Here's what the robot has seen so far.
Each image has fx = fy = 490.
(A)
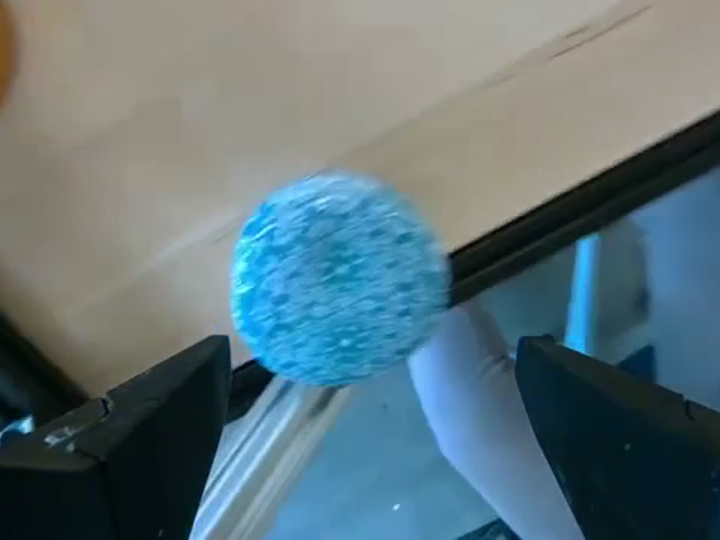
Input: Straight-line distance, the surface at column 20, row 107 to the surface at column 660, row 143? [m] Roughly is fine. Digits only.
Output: 0.23
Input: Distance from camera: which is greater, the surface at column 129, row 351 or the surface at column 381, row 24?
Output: surface at column 129, row 351
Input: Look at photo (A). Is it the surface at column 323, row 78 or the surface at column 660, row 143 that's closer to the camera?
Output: surface at column 323, row 78
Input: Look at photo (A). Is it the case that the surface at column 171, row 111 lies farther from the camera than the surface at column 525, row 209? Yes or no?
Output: No.
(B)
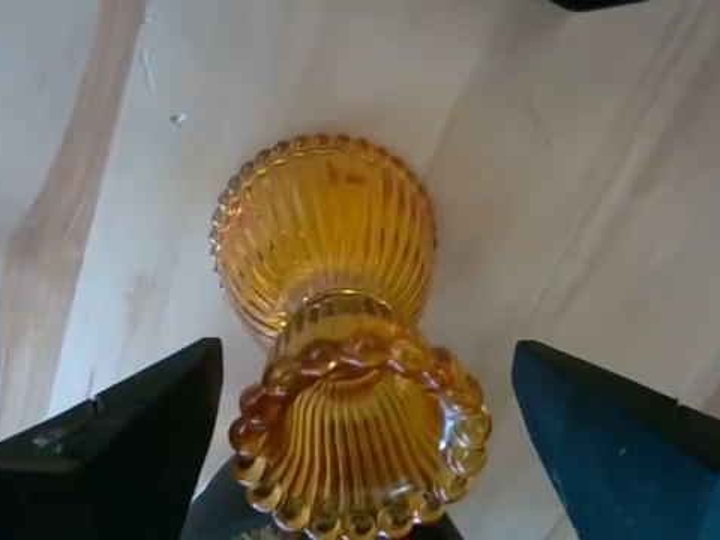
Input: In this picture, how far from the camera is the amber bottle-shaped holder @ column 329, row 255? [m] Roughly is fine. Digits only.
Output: 0.12
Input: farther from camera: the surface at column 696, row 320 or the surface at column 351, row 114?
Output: surface at column 696, row 320
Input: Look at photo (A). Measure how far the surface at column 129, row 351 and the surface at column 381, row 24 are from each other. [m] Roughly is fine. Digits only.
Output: 0.16
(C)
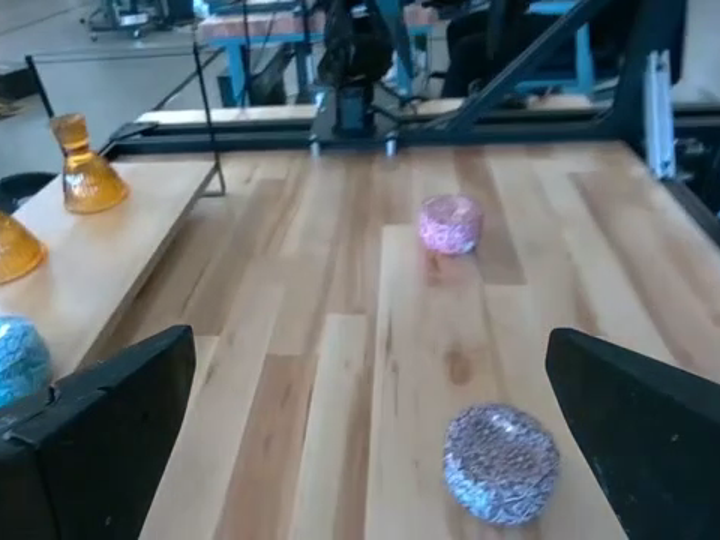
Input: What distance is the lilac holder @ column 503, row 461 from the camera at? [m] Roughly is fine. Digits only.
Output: 0.27
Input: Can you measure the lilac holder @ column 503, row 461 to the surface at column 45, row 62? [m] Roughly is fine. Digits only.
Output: 5.36
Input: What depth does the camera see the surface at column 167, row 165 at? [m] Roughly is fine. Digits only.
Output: 0.59
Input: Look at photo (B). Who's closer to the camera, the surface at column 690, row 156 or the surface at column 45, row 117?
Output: surface at column 45, row 117
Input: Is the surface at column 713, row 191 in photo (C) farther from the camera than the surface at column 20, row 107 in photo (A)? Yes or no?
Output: Yes.
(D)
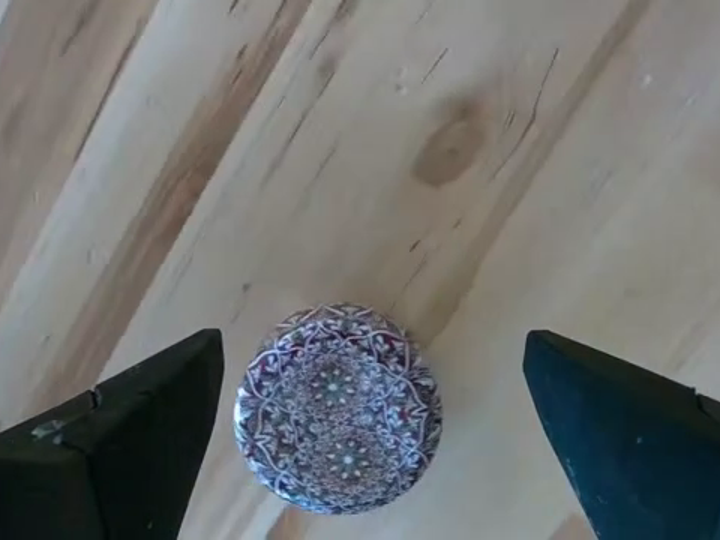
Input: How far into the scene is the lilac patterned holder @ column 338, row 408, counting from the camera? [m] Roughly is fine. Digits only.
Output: 0.14
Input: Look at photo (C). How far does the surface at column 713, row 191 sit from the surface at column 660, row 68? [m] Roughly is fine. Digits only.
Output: 0.22
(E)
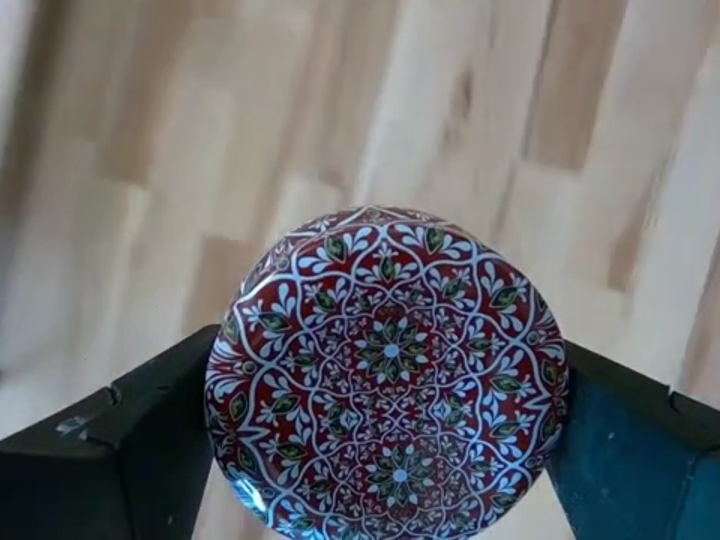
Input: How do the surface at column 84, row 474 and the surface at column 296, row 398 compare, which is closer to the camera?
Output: surface at column 84, row 474
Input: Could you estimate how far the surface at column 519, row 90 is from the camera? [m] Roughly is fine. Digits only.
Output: 0.29
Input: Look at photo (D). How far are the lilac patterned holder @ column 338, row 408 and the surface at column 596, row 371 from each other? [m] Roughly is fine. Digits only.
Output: 0.08
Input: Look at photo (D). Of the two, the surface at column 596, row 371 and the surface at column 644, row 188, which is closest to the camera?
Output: surface at column 596, row 371
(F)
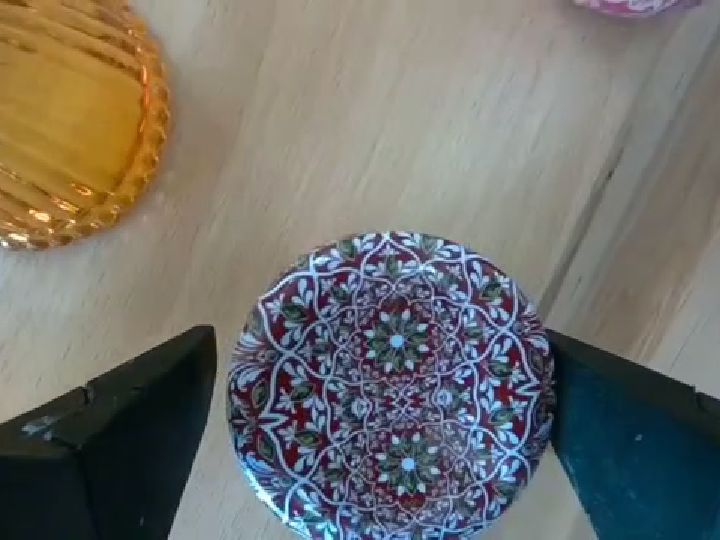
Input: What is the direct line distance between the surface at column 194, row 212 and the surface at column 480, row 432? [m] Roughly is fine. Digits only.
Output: 0.07
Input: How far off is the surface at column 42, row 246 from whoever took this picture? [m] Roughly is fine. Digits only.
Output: 0.10
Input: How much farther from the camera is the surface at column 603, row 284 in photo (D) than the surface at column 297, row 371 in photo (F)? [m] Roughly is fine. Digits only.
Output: 0.09
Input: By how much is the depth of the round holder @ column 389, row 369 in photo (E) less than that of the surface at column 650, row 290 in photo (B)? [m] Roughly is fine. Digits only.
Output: 0.09
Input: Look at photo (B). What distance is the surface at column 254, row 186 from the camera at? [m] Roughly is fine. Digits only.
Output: 0.13
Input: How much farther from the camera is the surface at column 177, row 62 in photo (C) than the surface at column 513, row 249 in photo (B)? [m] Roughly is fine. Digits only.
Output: 3.91
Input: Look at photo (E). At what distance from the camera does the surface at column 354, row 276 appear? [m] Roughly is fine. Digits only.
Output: 0.08
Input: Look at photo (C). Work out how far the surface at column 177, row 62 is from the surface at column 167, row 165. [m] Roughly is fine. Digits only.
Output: 4.08
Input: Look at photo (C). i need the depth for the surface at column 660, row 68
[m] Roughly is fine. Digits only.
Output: 0.64
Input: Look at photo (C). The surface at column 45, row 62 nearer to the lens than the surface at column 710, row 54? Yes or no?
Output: No.
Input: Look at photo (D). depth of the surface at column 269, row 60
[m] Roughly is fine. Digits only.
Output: 0.16
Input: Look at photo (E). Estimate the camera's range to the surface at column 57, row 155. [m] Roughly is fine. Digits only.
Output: 0.29
